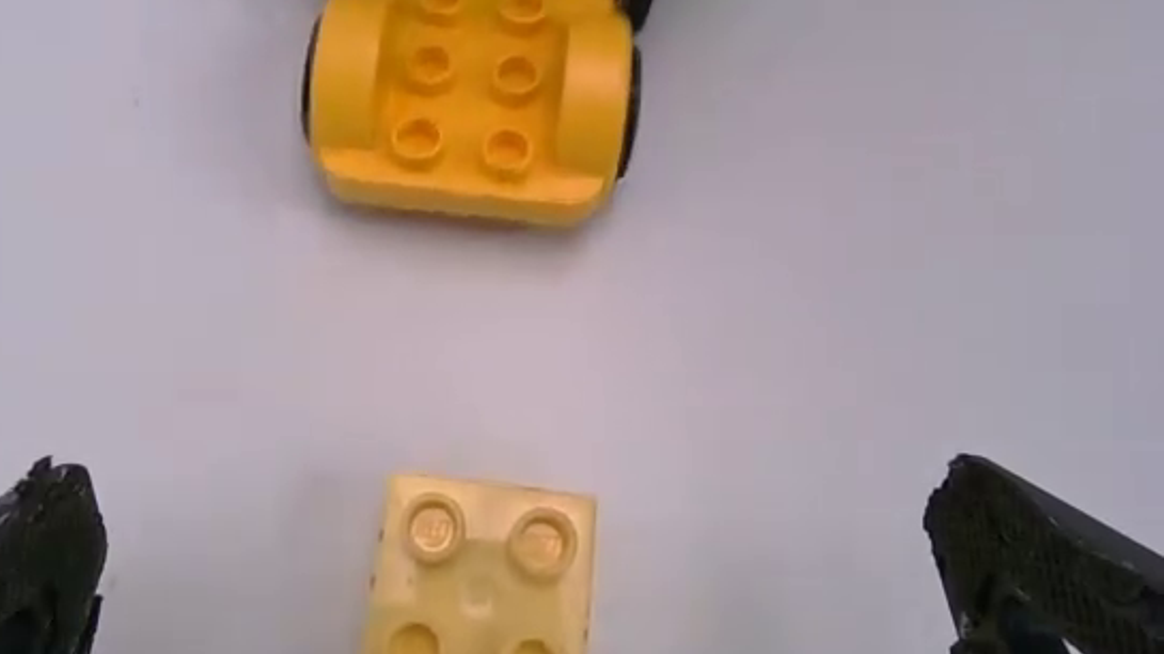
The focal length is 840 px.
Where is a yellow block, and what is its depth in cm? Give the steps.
Location: (477, 627)
Opposite edges: (373, 593), (588, 611)
Size in the image = √((588 − 373)² + (611 − 593)²) = 216 px
Real size ≈ 3.0 cm
Distance from the camera = focal length × real size ÷ size in the image = 840 × 3.0 ÷ 216 = 11.7 cm
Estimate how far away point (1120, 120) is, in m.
0.18
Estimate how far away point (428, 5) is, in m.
0.16
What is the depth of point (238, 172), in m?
0.17
